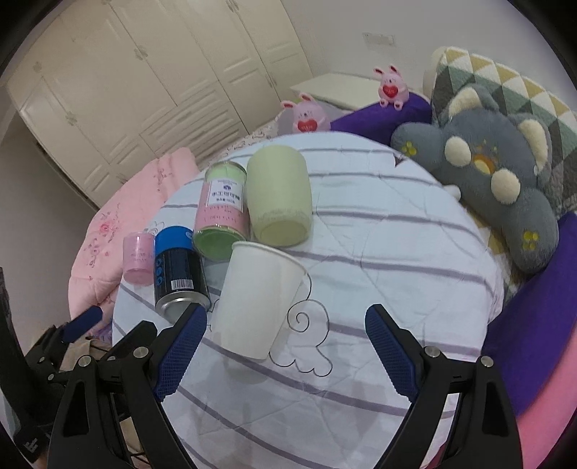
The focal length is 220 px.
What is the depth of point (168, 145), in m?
1.57
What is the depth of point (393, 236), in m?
0.21
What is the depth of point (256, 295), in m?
0.17
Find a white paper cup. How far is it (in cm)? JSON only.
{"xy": [263, 277], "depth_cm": 16.8}
